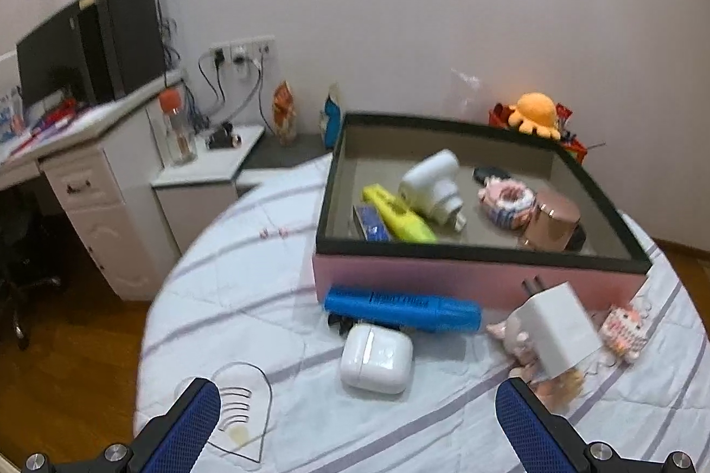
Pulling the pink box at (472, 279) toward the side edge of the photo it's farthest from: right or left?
left

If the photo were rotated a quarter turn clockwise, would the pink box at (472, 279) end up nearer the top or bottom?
bottom

